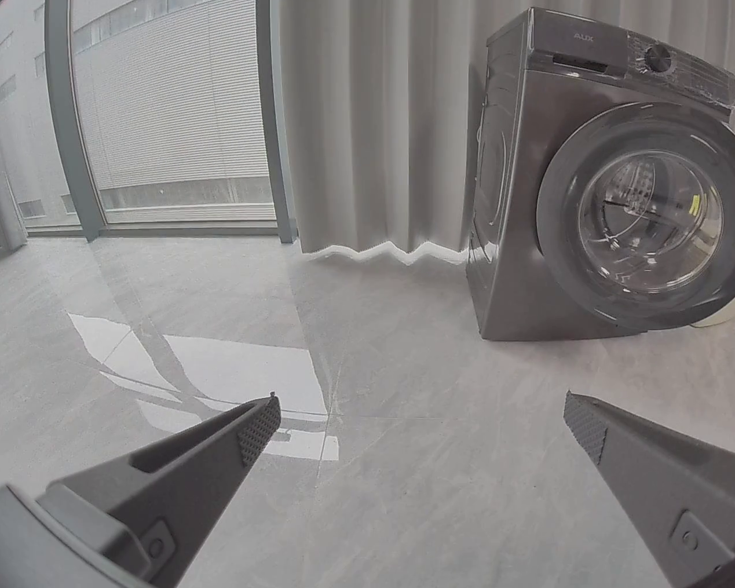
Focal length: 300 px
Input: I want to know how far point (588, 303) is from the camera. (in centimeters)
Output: 58cm.
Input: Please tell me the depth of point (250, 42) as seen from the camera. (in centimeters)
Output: 96cm.
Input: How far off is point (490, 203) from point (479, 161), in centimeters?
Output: 22cm.
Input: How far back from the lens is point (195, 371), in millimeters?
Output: 832mm.
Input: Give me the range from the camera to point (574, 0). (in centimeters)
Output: 54cm.
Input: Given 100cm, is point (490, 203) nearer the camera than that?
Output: Yes.
